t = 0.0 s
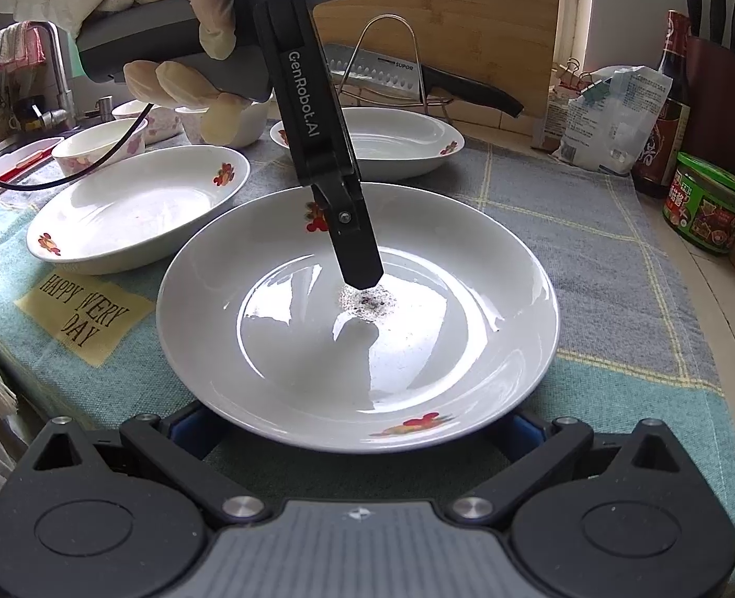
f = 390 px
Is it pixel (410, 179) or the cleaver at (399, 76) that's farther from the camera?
cleaver at (399, 76)
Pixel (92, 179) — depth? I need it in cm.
27.1
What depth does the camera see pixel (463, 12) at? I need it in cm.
37.3
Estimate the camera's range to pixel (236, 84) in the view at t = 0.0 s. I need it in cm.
15.7
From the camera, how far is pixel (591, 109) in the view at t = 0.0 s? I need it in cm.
36.5
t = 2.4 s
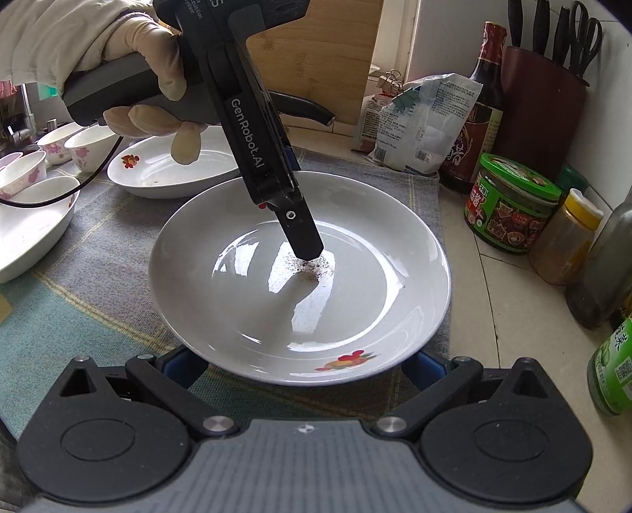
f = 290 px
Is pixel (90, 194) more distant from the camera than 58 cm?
no
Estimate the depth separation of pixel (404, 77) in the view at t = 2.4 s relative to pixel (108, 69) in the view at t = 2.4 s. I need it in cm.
26.9
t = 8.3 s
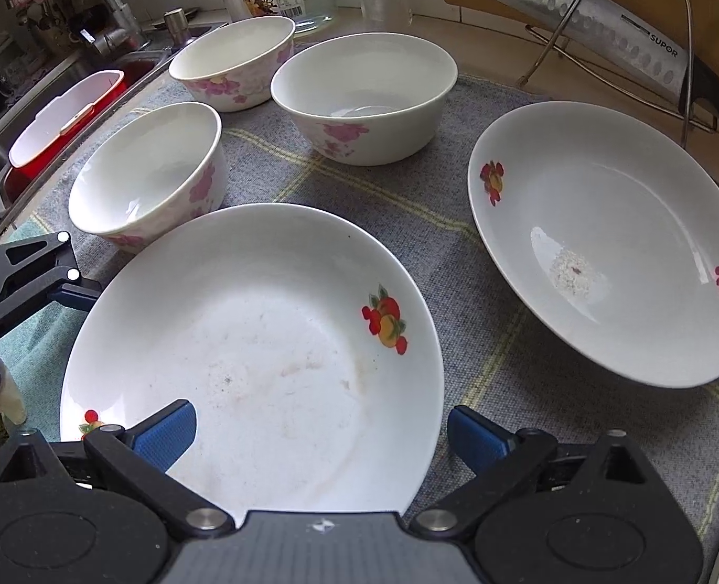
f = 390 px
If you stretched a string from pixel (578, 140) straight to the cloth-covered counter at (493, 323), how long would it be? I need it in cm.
13.6
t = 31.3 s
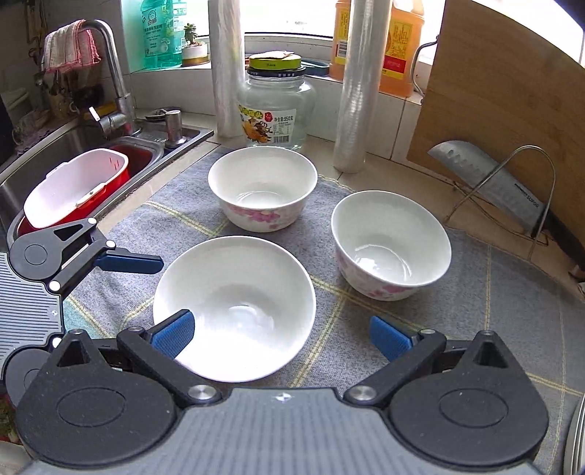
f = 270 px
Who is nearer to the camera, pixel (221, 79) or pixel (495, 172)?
pixel (495, 172)
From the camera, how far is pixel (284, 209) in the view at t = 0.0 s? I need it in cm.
19.8
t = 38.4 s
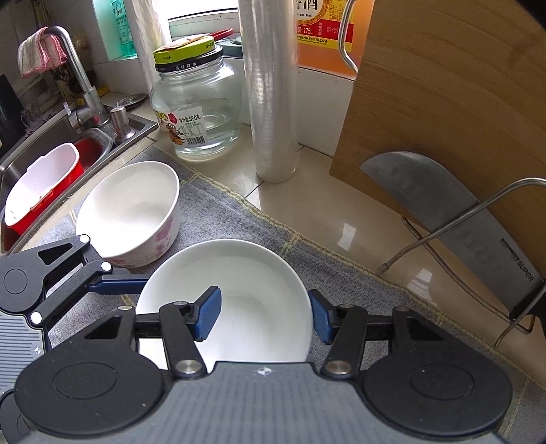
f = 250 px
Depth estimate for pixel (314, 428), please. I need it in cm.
3.8
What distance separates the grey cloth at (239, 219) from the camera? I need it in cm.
24.2
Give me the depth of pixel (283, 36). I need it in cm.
15.2
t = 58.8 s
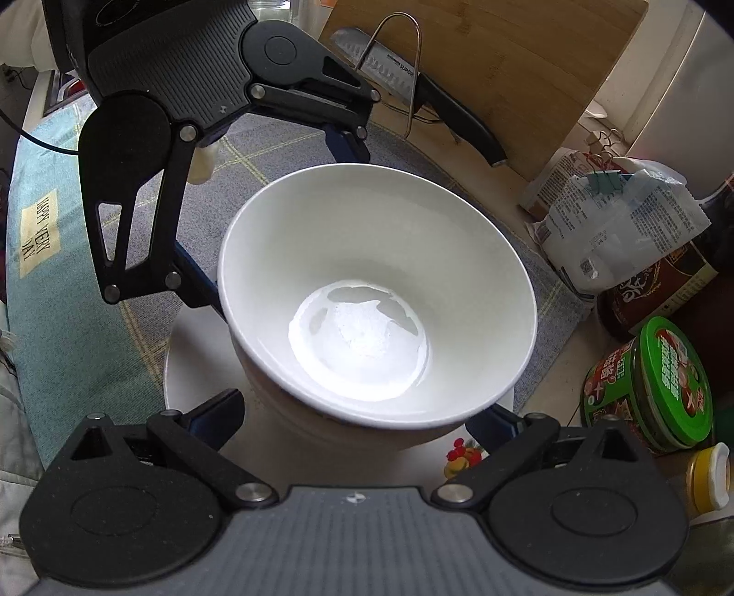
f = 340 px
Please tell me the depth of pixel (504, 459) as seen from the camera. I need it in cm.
6.8
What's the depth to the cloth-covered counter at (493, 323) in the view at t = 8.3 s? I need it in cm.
17.4
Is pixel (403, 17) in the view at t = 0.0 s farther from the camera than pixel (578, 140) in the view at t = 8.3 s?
yes
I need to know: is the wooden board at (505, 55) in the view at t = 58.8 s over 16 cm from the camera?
yes
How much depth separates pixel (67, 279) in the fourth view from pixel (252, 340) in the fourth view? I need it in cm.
7.1
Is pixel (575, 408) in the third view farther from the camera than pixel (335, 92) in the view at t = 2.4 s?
no
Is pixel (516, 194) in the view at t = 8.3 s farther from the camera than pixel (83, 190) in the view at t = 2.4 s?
no
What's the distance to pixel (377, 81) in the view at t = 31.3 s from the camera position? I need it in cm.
27.1
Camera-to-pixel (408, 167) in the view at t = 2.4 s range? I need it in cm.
34.3
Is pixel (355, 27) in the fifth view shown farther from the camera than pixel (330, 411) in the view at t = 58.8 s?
yes
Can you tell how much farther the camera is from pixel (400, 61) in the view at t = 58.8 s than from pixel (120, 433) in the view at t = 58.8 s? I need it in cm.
22.9
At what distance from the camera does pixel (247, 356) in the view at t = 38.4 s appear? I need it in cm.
14.5
